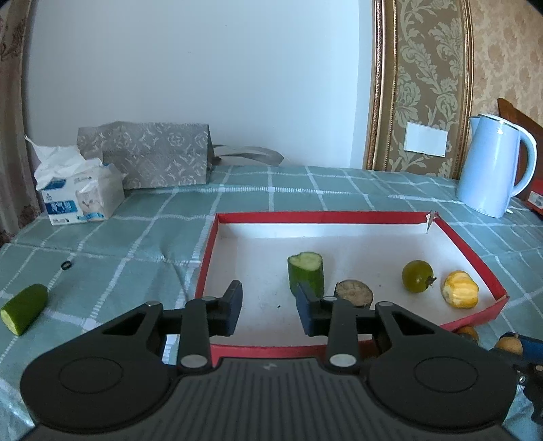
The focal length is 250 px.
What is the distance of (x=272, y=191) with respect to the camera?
0.46m

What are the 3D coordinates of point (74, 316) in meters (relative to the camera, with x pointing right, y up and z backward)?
(-0.195, -0.090, -0.187)

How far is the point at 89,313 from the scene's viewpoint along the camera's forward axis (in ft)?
0.64

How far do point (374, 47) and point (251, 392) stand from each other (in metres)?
0.76

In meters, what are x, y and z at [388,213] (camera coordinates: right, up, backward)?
(0.168, 0.018, -0.331)

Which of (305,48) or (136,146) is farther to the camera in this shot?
(305,48)

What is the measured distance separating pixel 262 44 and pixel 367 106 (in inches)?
13.72

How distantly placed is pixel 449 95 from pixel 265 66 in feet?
1.95

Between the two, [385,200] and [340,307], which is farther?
[385,200]

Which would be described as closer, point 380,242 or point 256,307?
point 256,307

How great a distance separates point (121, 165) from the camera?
421 millimetres

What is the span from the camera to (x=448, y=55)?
0.51m

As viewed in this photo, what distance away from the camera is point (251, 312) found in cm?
21.7

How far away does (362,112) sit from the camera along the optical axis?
25.83 inches

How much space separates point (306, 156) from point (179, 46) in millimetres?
523

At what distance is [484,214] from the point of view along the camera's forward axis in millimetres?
433

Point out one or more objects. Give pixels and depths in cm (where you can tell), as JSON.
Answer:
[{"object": "small black ring", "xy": [67, 265]}, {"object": "tissue box", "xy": [81, 200], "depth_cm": 32.1}, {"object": "green tomato", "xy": [417, 275], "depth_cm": 22.6}, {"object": "pale blue kettle", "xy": [489, 166]}, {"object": "grey patterned bag", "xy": [153, 156], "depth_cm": 43.7}, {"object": "dark stub", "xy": [353, 293]}]

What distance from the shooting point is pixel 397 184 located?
0.55 metres
